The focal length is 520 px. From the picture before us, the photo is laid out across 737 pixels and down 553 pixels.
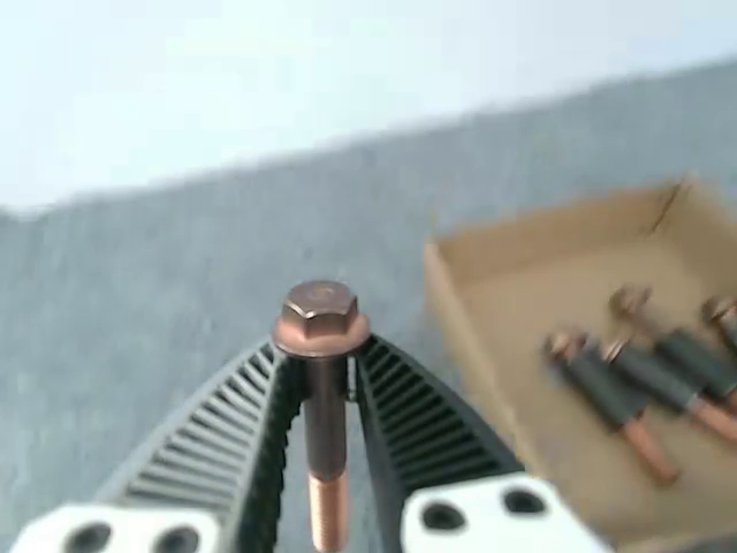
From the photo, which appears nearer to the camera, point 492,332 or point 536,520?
point 536,520

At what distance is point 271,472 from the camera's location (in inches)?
3.78

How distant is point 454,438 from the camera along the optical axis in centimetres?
8.8

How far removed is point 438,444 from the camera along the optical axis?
0.088m

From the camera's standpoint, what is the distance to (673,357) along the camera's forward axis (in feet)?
0.741

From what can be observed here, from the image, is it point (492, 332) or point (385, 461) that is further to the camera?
point (492, 332)

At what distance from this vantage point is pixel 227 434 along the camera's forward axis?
0.304 ft

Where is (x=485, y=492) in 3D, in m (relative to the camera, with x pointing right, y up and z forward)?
(0.018, -0.031, 0.074)

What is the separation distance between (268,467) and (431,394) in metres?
0.032

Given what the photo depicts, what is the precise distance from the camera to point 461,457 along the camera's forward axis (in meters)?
0.086

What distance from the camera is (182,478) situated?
0.275 ft

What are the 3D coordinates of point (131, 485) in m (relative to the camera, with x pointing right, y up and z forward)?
(-0.036, -0.033, 0.083)

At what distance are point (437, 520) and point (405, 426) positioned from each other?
21mm

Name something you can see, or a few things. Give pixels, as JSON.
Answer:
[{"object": "copper bolt", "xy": [325, 427]}]

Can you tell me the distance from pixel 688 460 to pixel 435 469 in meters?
0.179

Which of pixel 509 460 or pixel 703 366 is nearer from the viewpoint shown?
pixel 509 460

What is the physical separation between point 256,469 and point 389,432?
0.93 inches

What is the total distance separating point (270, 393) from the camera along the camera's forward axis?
10.0 cm
